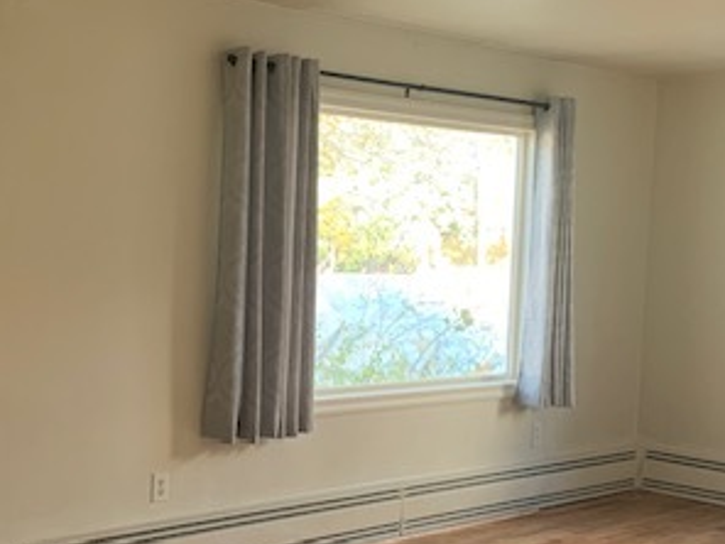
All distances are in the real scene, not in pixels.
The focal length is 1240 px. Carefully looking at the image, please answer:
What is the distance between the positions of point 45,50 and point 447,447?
2872 millimetres

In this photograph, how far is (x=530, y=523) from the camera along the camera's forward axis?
21.0ft

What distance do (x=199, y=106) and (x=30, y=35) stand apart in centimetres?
80

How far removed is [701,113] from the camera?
283 inches

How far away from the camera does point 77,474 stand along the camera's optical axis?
4.54 meters

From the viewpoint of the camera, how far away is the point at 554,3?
5.04m

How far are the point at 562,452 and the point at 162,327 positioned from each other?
9.54ft

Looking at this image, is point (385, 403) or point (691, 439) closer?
point (385, 403)

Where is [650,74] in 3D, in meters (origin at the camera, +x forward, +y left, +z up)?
(7.16, -1.58, 1.08)

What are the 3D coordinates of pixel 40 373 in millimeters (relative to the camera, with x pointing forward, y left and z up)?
(4415, 1172, -369)

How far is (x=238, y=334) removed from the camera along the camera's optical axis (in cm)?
490

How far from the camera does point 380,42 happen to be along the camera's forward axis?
18.5ft

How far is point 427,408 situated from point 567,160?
1.52 meters

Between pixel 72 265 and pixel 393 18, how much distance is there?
6.05 feet

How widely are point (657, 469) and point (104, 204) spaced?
4.12 m

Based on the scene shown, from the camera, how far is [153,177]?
4.75 meters

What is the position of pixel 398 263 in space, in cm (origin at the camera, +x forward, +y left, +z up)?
(595, -16, 4)

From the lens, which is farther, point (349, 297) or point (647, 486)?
point (647, 486)

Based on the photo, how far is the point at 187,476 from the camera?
16.1 ft

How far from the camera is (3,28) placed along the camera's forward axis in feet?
13.9

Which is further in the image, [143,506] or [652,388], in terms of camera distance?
[652,388]

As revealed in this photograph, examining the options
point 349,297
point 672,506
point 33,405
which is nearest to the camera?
point 33,405

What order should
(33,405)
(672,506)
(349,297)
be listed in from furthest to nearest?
1. (672,506)
2. (349,297)
3. (33,405)
